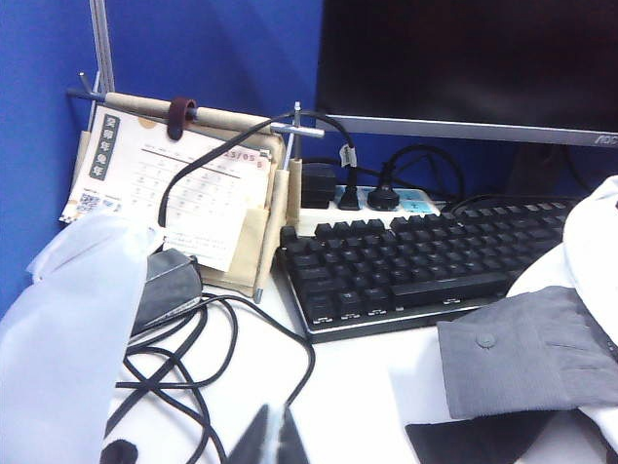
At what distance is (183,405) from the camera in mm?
287

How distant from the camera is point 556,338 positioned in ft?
0.89

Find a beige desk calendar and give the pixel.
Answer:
(182,193)

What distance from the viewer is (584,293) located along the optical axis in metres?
0.29

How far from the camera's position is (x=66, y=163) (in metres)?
0.42

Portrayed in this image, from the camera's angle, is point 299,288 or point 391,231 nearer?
point 299,288

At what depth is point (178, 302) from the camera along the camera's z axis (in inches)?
13.90

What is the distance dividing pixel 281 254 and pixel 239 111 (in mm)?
228

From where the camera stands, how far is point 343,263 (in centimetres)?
40.4

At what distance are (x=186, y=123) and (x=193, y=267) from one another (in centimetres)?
13.8

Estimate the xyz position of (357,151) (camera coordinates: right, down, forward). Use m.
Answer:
(0.061, -0.101, 0.556)

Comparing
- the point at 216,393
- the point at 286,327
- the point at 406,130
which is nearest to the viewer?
the point at 216,393

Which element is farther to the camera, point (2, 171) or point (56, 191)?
point (56, 191)

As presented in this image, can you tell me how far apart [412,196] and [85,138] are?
373 millimetres

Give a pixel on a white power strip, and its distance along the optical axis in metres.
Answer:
(416,206), 0.537 metres

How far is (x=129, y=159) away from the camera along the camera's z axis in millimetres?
412

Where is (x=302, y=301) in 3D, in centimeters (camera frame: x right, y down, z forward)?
(-0.5, 5.8, 36.5)

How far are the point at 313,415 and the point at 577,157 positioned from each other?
1.475 feet

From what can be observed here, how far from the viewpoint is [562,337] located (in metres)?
0.27

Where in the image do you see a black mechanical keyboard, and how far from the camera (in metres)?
[407,262], 0.409 metres
